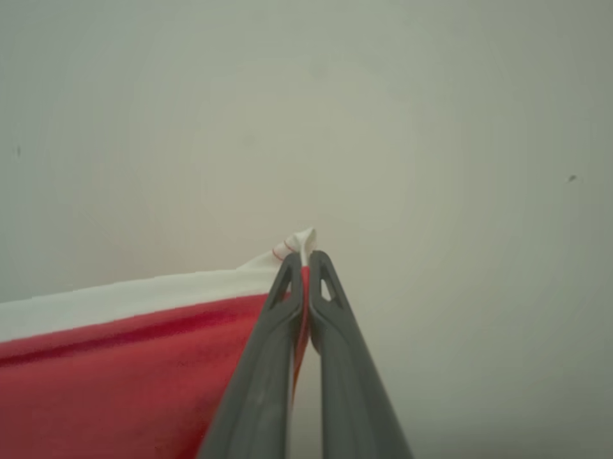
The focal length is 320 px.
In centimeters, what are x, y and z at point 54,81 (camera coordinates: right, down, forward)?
(-31.9, -18.7, 40.7)

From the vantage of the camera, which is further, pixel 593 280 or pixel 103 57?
pixel 103 57

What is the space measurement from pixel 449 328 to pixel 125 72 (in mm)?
508

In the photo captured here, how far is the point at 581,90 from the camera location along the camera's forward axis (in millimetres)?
310

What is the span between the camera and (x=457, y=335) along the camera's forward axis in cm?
37.6

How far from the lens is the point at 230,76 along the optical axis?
1.225 ft

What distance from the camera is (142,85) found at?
392 millimetres

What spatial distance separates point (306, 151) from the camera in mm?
368

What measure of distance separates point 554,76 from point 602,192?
0.438 feet

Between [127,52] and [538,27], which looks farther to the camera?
[127,52]

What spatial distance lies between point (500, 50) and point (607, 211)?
20.9cm

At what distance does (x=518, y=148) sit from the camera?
329mm

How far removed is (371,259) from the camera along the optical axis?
376 millimetres

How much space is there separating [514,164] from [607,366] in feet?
0.905

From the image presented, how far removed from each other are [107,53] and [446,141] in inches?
16.15

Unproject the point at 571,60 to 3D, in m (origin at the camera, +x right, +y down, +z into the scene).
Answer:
(0.270, -0.173, 0.308)

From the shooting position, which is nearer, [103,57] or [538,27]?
[538,27]

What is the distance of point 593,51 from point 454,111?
14.5 cm

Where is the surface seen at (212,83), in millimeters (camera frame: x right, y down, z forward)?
(-108, -170, 379)

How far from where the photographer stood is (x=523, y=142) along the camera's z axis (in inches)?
12.86

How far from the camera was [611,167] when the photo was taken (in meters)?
0.312
